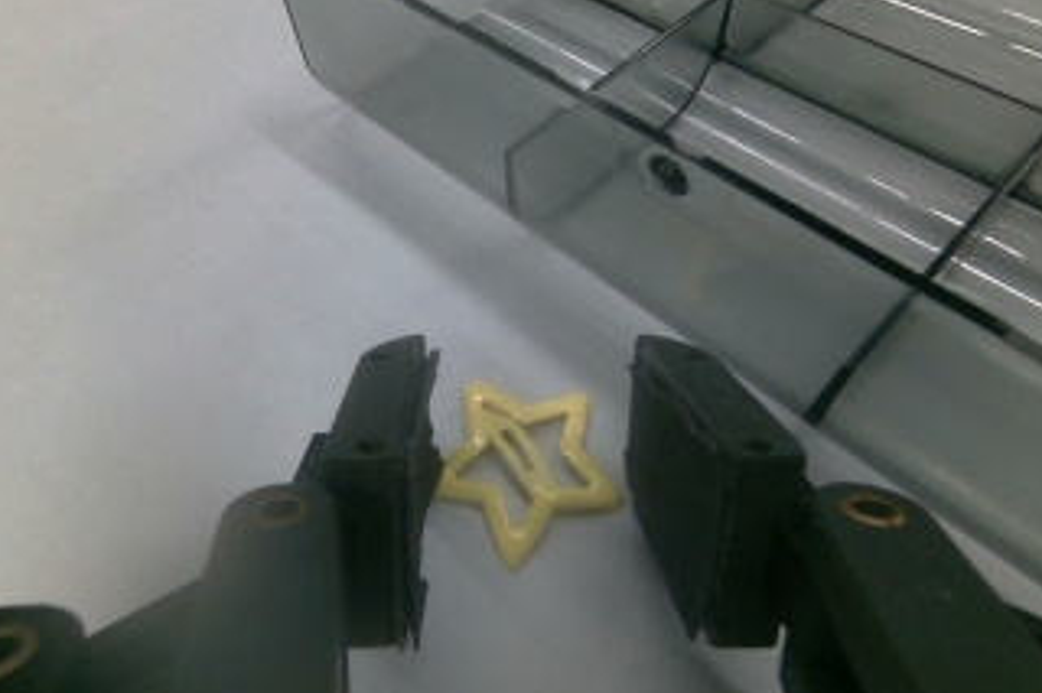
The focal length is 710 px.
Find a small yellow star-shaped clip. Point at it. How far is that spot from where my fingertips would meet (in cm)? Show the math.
Where the fingertips would meet: at (523, 391), depth ≈ 11.2 cm
Small yellow star-shaped clip: at (499, 418), depth ≈ 11.6 cm
Forward = object depth - fingertip depth = 11.6 - 11.2 = 0.4 cm
Right of the fingertips ≈ -0.4 cm
Down from the fingertips ≈ 0.4 cm
Distance = √(forward² + right² + down²) = √(0.4² + (-0.4)² + 0.4²) = 0.7 cm
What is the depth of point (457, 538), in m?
0.107
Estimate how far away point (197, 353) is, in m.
0.129
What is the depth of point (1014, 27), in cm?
15.1
